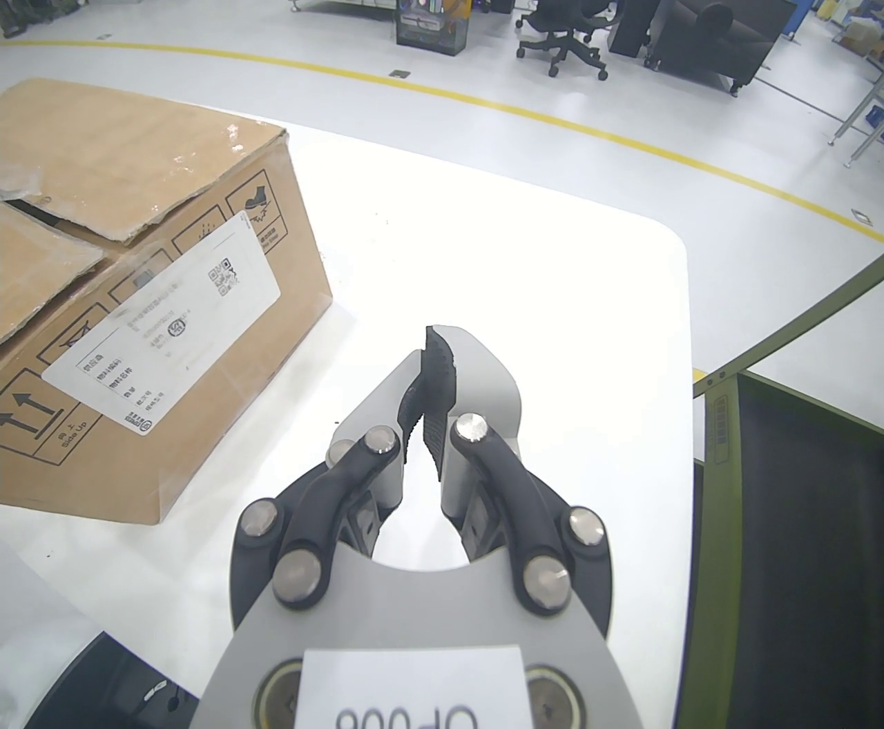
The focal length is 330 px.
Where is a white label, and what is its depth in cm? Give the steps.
Location: (161, 319)
Opposite edges: (90, 406), (264, 255)
Apparent size = √((264 - 90)² + (406 - 255)²) = 230 px
Physical size ≈ 12.7 cm
Depth = focal length · physical size / apparent size = 330 · 12.7 / 230 = 18.2 cm
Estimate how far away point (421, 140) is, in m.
1.646
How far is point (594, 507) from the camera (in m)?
0.248
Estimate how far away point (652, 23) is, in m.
2.321
